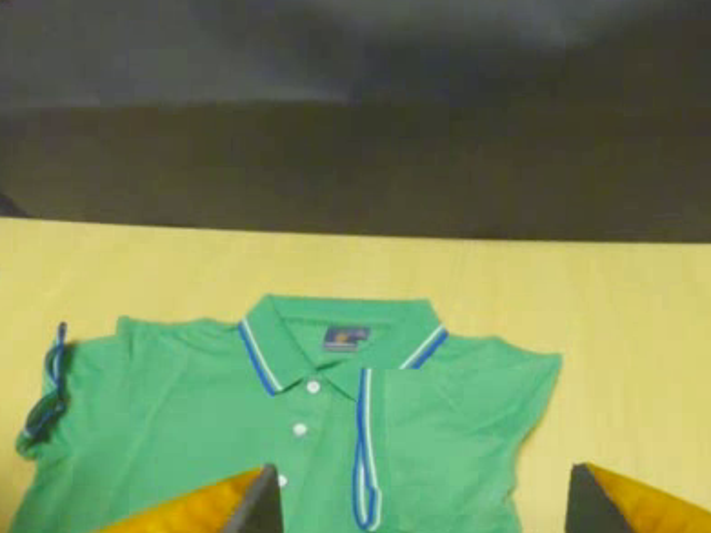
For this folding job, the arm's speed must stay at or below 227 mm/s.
what is distance of the surface at x=13, y=184 to the camera
I'd estimate 684 mm.
The green polo shirt at pixel x=366, y=501 is how far from the camera?
The camera is 343 mm from the green polo shirt at pixel x=366, y=501.
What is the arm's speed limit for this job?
The arm's speed limit is 227 mm/s.
Which one's nearer, the surface at x=208, y=160 or the surface at x=495, y=130?
Pretty sure it's the surface at x=495, y=130.
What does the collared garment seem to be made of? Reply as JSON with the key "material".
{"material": "fabric"}
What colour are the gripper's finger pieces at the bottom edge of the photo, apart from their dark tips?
Orange-yellow
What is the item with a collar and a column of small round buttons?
A polo shirt
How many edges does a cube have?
12 edges
